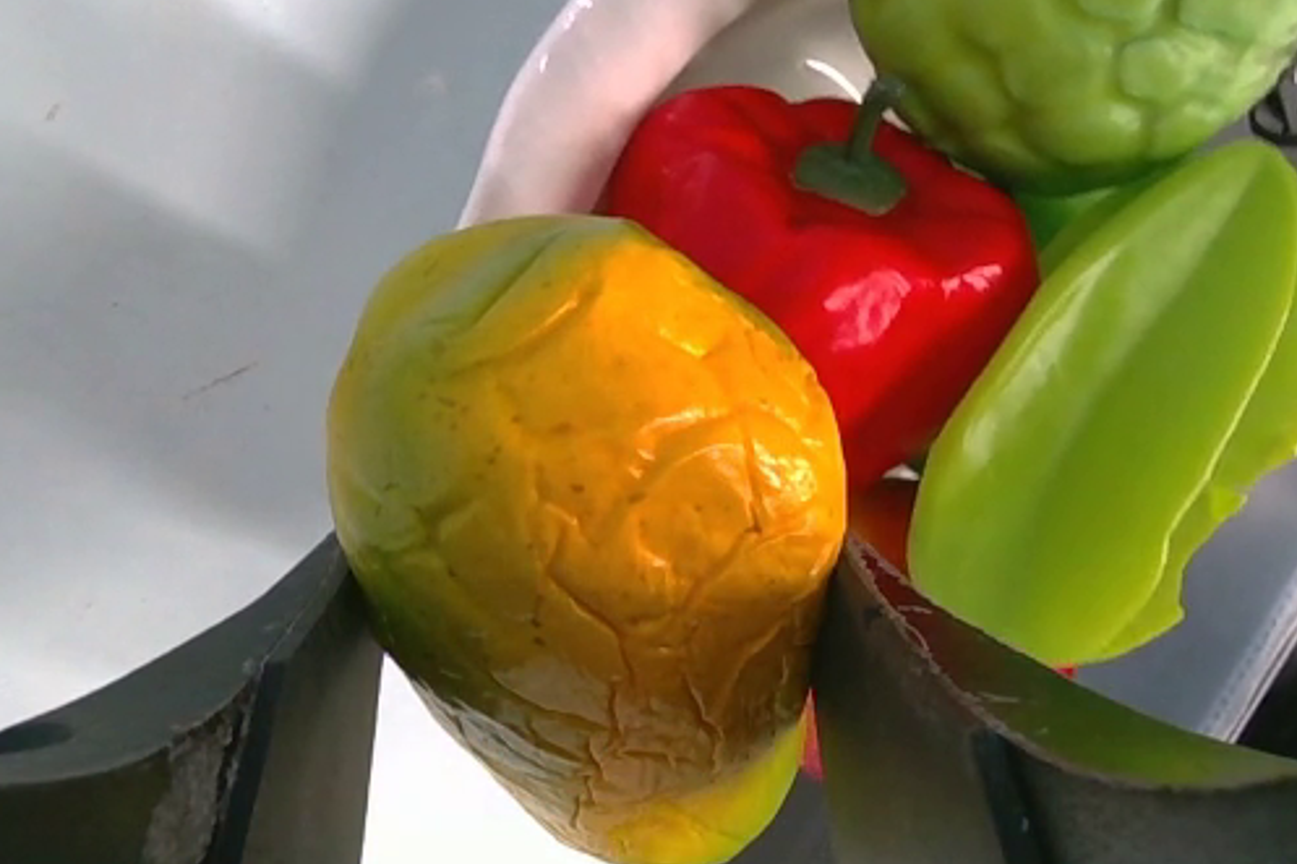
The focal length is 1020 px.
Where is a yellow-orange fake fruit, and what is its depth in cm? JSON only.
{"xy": [588, 523], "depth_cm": 10.4}
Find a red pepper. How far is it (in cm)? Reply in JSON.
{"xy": [818, 275], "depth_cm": 16.1}
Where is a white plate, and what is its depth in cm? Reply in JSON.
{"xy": [609, 27], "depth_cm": 16.4}
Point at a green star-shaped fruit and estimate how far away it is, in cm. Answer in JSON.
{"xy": [1131, 418], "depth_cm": 16.3}
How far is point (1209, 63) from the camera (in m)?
0.156
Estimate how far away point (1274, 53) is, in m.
0.158
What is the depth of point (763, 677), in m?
0.121
